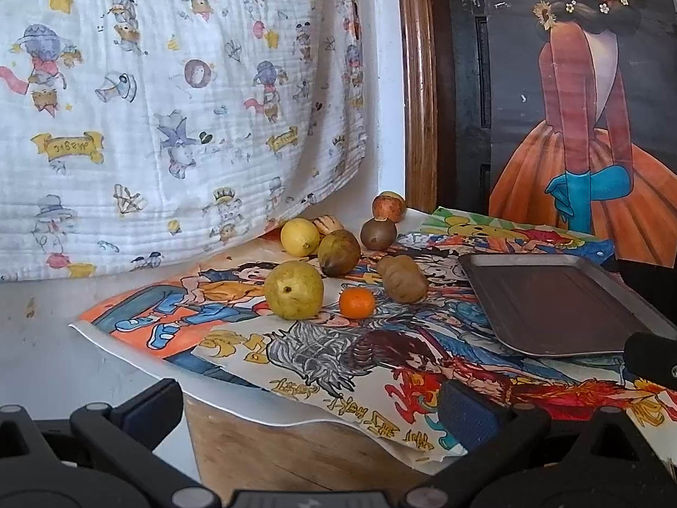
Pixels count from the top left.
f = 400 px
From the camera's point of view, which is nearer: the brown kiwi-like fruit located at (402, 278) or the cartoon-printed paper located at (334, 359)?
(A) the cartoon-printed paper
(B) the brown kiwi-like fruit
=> A
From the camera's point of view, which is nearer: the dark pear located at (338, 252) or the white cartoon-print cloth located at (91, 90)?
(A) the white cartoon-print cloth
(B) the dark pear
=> A
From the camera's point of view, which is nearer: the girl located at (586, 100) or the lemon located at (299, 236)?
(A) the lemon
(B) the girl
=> A
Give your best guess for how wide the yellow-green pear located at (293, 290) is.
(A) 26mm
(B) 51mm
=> B
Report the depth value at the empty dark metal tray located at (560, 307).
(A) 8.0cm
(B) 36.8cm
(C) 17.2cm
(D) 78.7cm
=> B
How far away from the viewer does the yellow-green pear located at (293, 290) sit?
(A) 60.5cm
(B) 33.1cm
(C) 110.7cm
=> B
